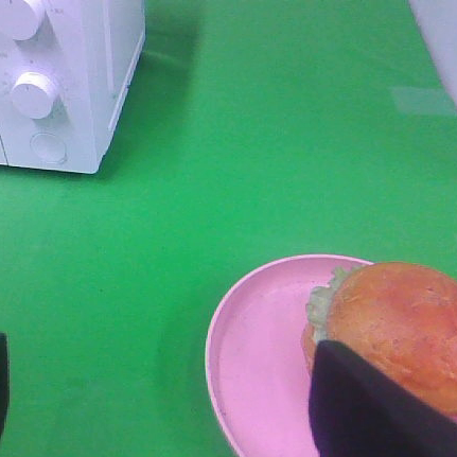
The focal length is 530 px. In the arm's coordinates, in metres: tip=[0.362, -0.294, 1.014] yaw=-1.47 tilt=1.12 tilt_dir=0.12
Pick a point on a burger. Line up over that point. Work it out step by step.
Burger: at (410, 334)
Going straight down, the gripper lands: below the picture
Error right in the picture ~ 0.145 m
Error up in the picture ~ 0.115 m
Picture right, in the arm's axes = (cos(yaw), sin(yaw)) = (cos(-1.47), sin(-1.47)) = (0.101, -0.995)
Picture up, in the arm's axes = (-sin(yaw), cos(yaw)) = (0.995, 0.101)
Move = error right * picture right + error up * picture up = 0.145 * (0.101, -0.995) + 0.115 * (0.995, 0.101) = (0.129, -0.133) m
New position = tip + move = (0.362, -0.294) + (0.129, -0.133) = (0.491, -0.427) m
Length of the move = sqrt(0.129**2 + (-0.133)**2) = 0.185 m
Lined up to begin with (within 0.02 m)? 0.185 >= 0.02, so no
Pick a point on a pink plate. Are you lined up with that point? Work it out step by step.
Pink plate: at (261, 359)
Going straight down, the gripper lands: below the picture
Error right in the picture ~ 0.068 m
Error up in the picture ~ 0.147 m
Picture right, in the arm's axes = (cos(yaw), sin(yaw)) = (cos(-1.47), sin(-1.47)) = (0.101, -0.995)
Picture up, in the arm's axes = (-sin(yaw), cos(yaw)) = (0.995, 0.101)
Move = error right * picture right + error up * picture up = 0.068 * (0.101, -0.995) + 0.147 * (0.995, 0.101) = (0.153, -0.053) m
New position = tip + move = (0.362, -0.294) + (0.153, -0.053) = (0.515, -0.347) m
Length of the move = sqrt(0.153**2 + (-0.053)**2) = 0.162 m
Lined up (within 0.02 m)? 0.162 >= 0.02, so no
